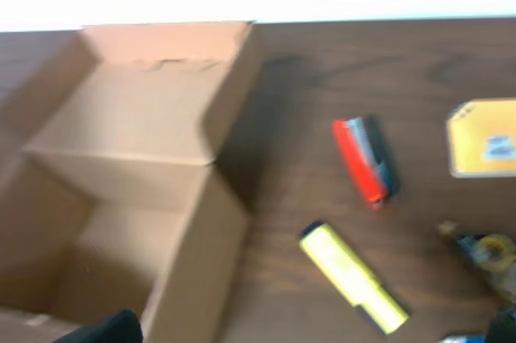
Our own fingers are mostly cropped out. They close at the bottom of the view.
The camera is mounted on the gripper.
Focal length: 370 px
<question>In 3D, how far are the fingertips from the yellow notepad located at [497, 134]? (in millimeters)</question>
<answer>324</answer>
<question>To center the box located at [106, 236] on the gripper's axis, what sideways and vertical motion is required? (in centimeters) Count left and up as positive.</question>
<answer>[21.6, -12.2]</answer>
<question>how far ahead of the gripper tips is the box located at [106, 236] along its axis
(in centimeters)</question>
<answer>26.3</answer>
